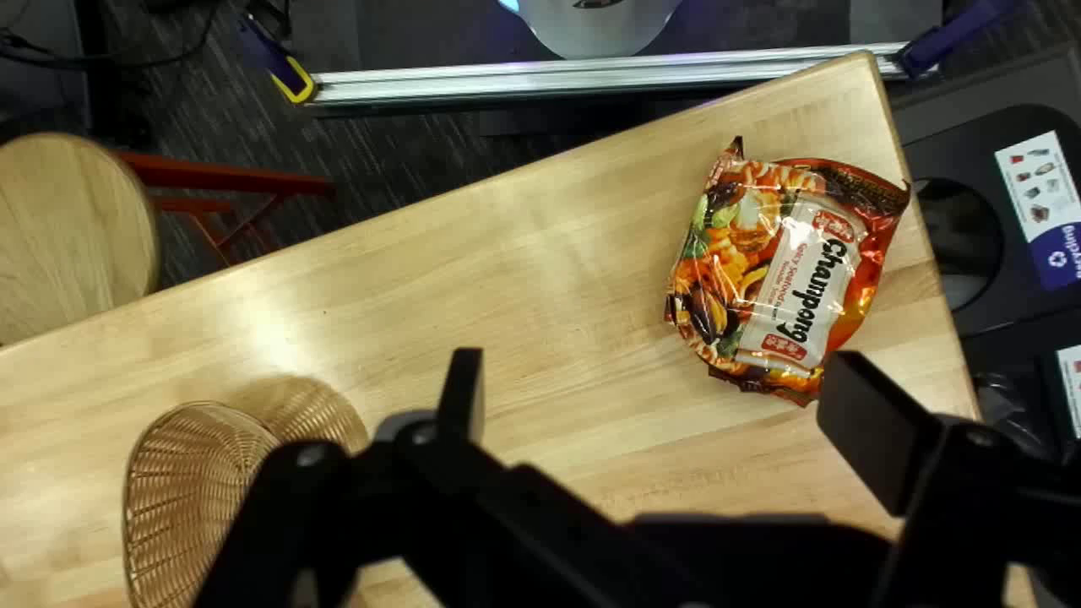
Depth reading at the noodle packet, in inches? About 16.2 in.
Hey, how wide's the noodle packet, in inches? About 5.1 in.
